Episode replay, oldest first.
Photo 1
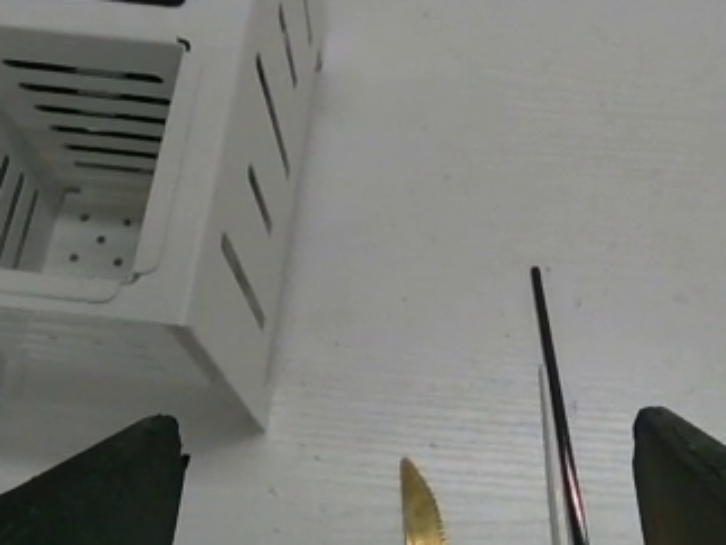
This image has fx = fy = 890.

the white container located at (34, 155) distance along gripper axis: 170 millimetres.
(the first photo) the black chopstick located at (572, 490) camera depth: 344 millimetres.
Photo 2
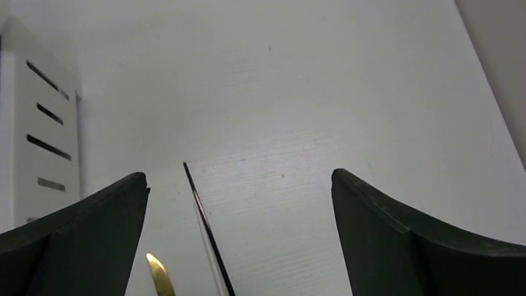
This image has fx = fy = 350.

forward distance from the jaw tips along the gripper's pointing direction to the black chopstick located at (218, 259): 48 millimetres.
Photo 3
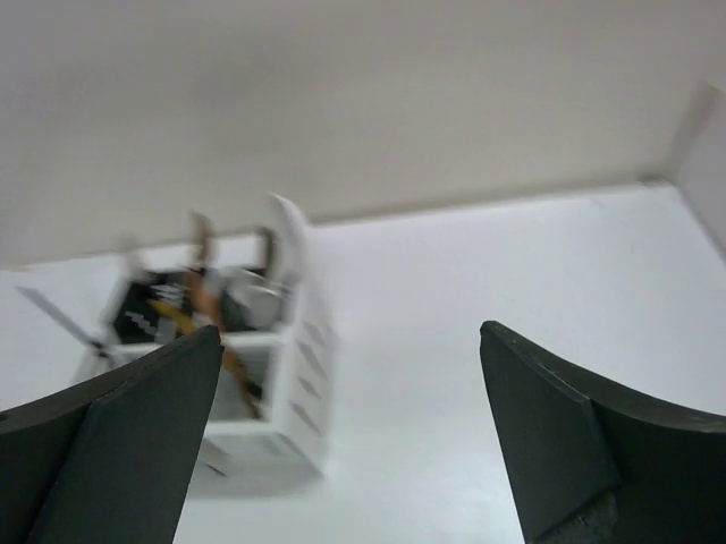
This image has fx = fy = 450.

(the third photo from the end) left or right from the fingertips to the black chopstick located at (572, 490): Right.
